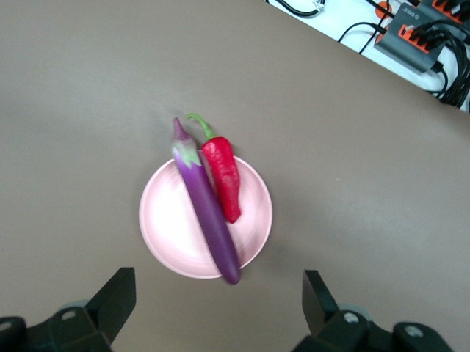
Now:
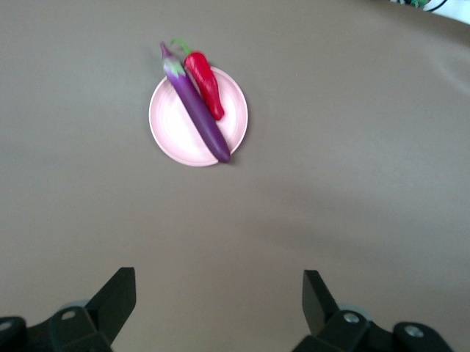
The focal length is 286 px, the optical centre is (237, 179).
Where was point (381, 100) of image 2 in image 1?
[433, 223]
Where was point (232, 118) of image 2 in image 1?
[250, 221]
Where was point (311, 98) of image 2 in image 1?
[351, 208]
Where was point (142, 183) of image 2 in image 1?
hidden
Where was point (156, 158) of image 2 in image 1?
[141, 255]
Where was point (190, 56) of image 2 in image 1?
[210, 142]
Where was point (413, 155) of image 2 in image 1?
[462, 294]
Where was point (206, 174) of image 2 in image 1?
[204, 284]
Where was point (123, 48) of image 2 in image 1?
[123, 109]
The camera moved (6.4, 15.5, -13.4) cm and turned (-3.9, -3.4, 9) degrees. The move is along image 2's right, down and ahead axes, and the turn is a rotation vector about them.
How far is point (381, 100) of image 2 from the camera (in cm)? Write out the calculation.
Match in image 1: (433, 223)
Lens distortion: small
With the camera's turn undone = (433, 223) rotated by (3.9, 3.4, -9) degrees = (461, 171)
Disparity in x = 461 - 381 = 80 px
Pixels from centre = 461 - 237 = 224 px
Depth = (focal length * move right - pixels from centre * move ahead) / disparity = (286 * 6.4 - 224 * (-13.4)) / 80 = (1830.4 - (-3001.6)) / 80 = 4832 / 80 = 60.4 cm
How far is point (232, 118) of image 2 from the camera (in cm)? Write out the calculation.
Match in image 1: (250, 221)
Lens distortion: small
With the camera's turn undone = (250, 221) rotated by (3.9, 3.4, -9) degrees = (272, 198)
Disparity in y = 198 - 118 = 80 px
Pixels from centre = 198 - 179 = 19 px
Depth = (focal length * move down - pixels from centre * move ahead) / disparity = (286 * 15.5 - 19 * (-13.4)) / 80 = (4433 - (-254.6)) / 80 = 4687.6 / 80 = 58.6 cm
